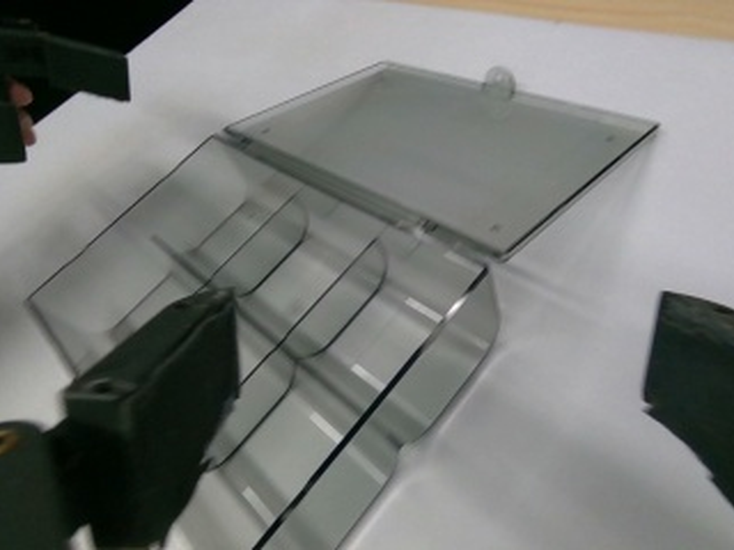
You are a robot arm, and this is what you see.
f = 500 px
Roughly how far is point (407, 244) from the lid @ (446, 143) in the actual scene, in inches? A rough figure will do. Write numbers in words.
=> four inches
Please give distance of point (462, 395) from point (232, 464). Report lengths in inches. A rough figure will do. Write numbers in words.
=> four inches
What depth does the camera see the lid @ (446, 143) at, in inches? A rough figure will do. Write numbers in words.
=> eleven inches
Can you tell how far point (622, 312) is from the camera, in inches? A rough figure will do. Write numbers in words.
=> seven inches
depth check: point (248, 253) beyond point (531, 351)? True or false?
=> true
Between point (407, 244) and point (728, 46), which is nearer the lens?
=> point (407, 244)
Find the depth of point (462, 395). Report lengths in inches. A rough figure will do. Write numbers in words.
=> seven inches
